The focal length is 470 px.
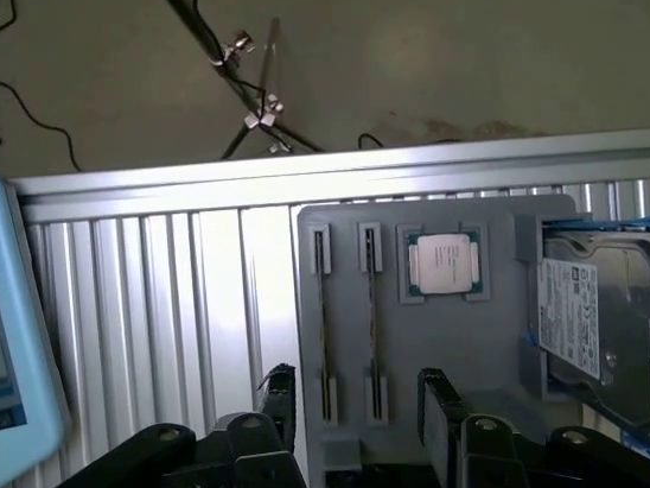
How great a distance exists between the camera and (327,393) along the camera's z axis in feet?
1.100

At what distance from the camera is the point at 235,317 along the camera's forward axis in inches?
14.12

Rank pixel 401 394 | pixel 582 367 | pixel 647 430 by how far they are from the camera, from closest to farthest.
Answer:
pixel 647 430, pixel 582 367, pixel 401 394

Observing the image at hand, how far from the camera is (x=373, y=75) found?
1.189 metres

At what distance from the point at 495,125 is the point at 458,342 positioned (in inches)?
38.52

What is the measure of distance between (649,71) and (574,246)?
120.8cm

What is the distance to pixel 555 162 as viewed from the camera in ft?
1.163

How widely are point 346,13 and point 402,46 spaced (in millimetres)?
166

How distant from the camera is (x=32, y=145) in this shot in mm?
1199

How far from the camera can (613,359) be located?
0.241 m

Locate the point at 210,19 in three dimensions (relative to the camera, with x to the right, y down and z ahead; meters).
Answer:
(-0.295, -0.578, 1.181)

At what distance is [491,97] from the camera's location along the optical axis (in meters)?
1.191

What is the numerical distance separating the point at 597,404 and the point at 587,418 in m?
0.116

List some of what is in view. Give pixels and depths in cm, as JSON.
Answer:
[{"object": "silver-and-black hard drive", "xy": [605, 328], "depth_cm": 24.6}, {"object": "square silver processor chip", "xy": [444, 265], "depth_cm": 33.6}, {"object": "ribbed aluminium counter", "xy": [171, 304], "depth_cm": 35.9}, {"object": "flat grey plastic holder", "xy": [491, 316], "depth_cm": 35.0}]

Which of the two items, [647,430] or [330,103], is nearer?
[647,430]

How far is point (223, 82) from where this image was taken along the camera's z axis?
1.192 metres

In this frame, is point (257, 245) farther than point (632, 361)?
Yes

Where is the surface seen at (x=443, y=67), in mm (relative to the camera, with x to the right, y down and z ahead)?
(301, -452, 1191)
